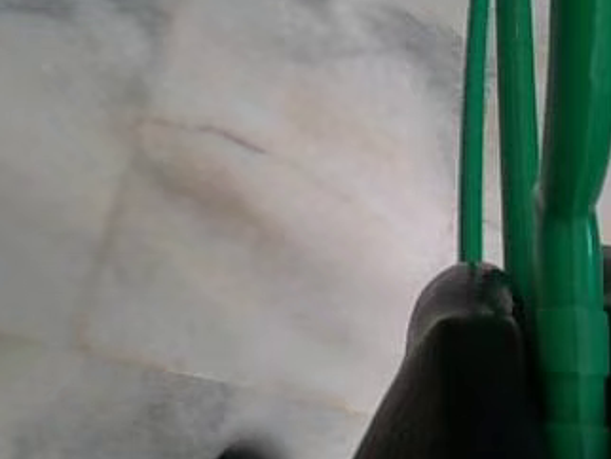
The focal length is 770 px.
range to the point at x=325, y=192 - 26.1 inches
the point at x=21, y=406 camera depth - 25.2 inches
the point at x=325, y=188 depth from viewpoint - 26.1 inches
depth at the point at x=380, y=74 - 26.6 inches
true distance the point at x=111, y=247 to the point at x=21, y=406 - 5.7 inches
